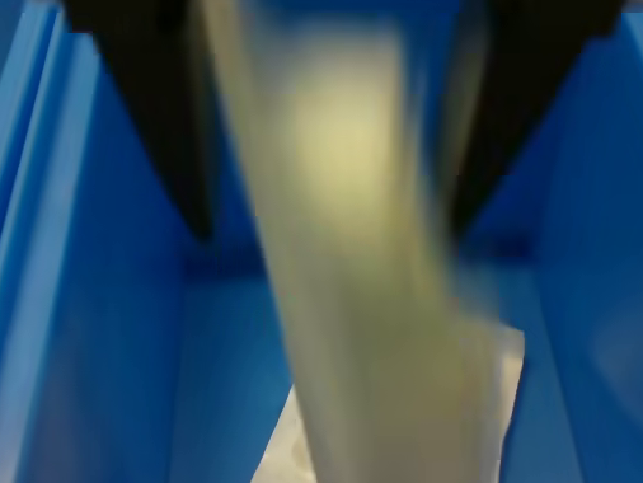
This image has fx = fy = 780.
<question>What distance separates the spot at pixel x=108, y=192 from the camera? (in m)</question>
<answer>Looks like 0.194 metres.</answer>
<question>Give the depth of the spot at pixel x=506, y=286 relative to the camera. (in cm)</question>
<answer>It's roughly 28.6 centimetres from the lens.</answer>
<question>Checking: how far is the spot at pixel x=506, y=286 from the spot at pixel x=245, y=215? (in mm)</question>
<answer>Estimated: 97 millimetres.</answer>
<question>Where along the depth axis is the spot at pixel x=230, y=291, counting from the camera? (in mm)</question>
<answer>287 millimetres or so.</answer>
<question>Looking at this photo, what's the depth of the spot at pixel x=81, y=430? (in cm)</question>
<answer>I'd estimate 16.5 centimetres.</answer>
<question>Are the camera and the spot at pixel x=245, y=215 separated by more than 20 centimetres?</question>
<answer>Yes</answer>
